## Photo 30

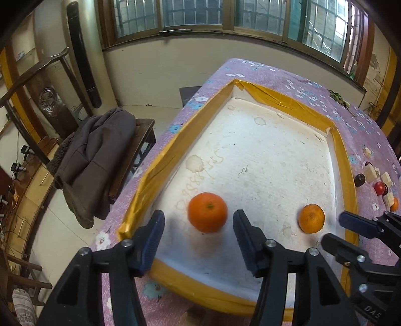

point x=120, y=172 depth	514mm.
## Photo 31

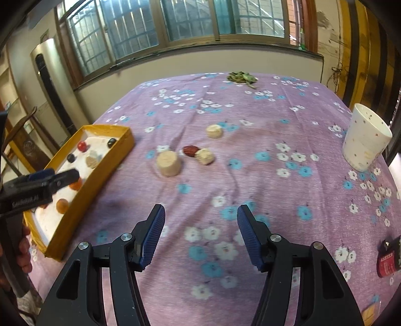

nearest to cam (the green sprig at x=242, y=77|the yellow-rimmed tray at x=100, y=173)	The yellow-rimmed tray.
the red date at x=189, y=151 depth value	252mm.
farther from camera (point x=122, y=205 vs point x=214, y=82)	Point x=214, y=82.
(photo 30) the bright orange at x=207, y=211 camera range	119mm.
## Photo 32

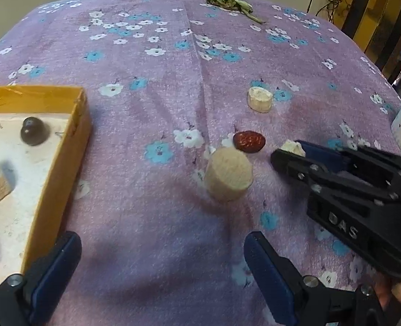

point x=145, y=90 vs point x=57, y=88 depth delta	60mm.
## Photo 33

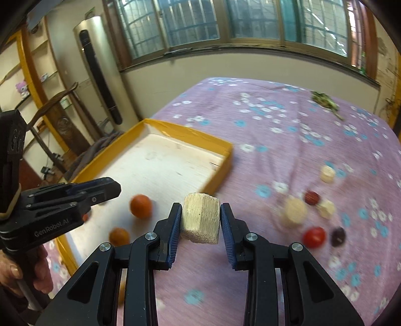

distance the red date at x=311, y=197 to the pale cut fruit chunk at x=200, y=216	171mm.
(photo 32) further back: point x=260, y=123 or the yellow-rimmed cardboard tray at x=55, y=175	Point x=260, y=123.
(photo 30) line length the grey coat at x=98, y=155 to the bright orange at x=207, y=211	517mm.
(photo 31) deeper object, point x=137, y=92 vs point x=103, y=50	Point x=103, y=50.
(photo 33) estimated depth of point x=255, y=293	40mm.
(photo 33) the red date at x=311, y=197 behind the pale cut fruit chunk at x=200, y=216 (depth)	69mm.
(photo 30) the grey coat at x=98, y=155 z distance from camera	470mm.
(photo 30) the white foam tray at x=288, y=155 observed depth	195mm.
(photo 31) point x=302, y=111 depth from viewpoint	312mm.
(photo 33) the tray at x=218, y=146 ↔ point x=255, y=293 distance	232mm.
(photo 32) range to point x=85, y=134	171mm.
